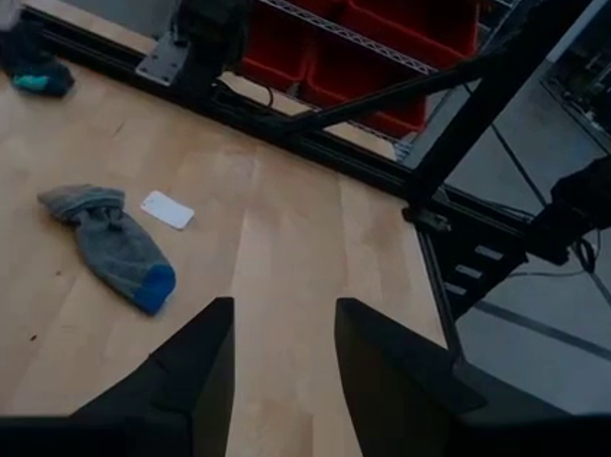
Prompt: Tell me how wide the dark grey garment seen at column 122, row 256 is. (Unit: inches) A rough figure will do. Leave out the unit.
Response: 2

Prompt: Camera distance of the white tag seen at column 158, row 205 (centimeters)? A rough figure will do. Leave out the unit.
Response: 49

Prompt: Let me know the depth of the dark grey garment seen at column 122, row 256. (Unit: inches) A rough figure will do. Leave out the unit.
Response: 16

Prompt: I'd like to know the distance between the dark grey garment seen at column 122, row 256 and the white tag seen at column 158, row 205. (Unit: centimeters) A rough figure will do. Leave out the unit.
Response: 10

